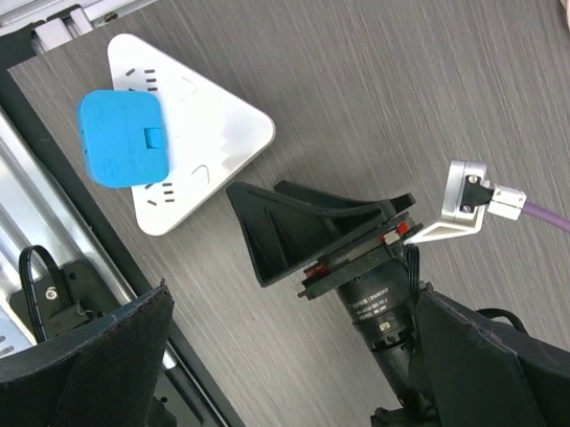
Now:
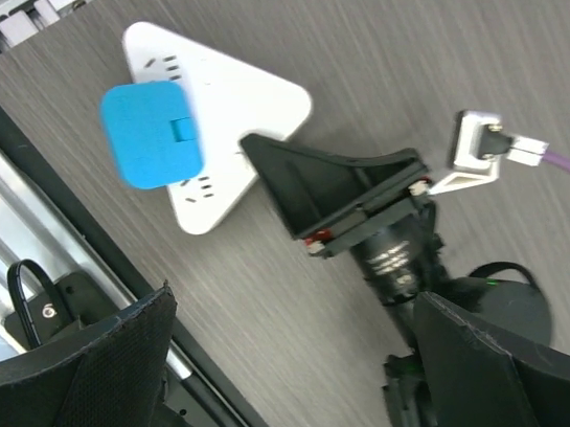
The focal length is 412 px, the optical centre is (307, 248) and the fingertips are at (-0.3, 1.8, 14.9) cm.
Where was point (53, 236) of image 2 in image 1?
[63, 224]
